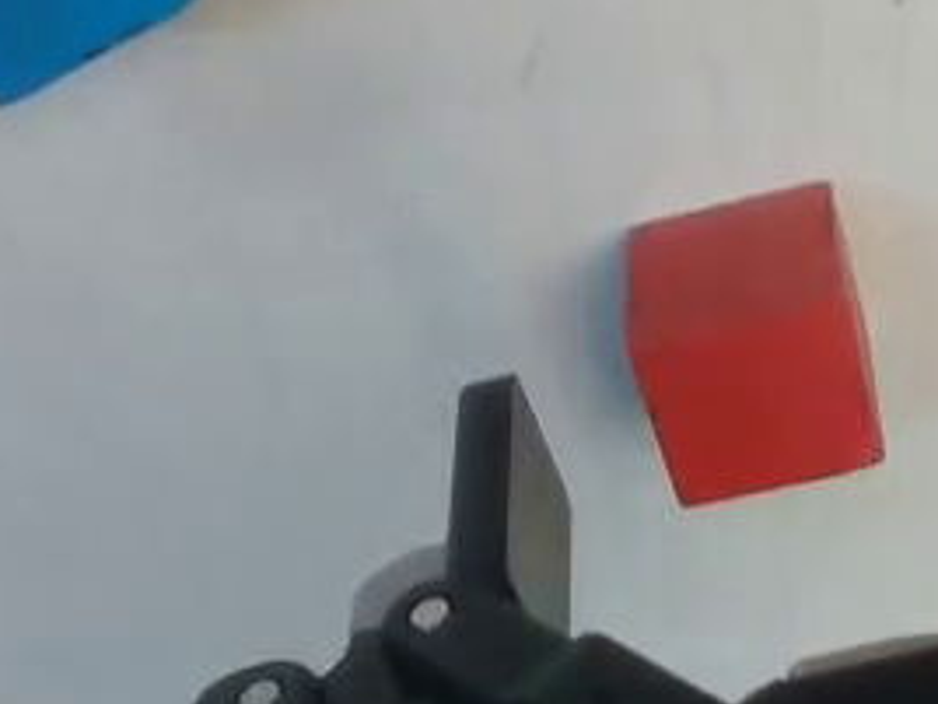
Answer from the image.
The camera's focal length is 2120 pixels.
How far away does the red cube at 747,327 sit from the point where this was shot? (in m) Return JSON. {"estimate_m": 0.465}
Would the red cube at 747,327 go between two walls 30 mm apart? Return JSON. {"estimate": false}
